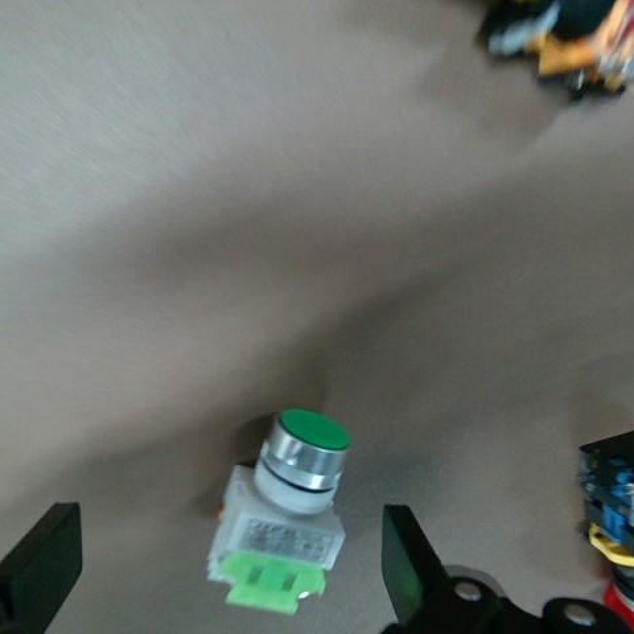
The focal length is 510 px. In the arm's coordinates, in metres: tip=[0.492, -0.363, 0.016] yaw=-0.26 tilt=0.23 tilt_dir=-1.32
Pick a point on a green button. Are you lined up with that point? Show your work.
Green button: pixel (285, 522)
Going straight down, the gripper lands at: (233, 516)
Offset right in the picture ≈ 0.017 m
Offset up in the picture ≈ -0.002 m
Picture right, in the arm's axes = (cos(yaw), sin(yaw)) = (cos(-0.26), sin(-0.26)) = (0.966, -0.257)
Picture up, in the arm's axes = (-sin(yaw), cos(yaw)) = (0.257, 0.966)
Move = offset right × picture right + offset up × picture up = 0.017 × (0.966, -0.257) + (-0.002) × (0.257, 0.966) = (0.016, -0.006) m
New position = tip + move = (0.492, -0.363) + (0.016, -0.006) = (0.508, -0.369) m
Length of the move = √(0.016² + (-0.006)²) = 0.017 m
Lined up (within 0.02 m)? 0.017 < 0.02, so yes
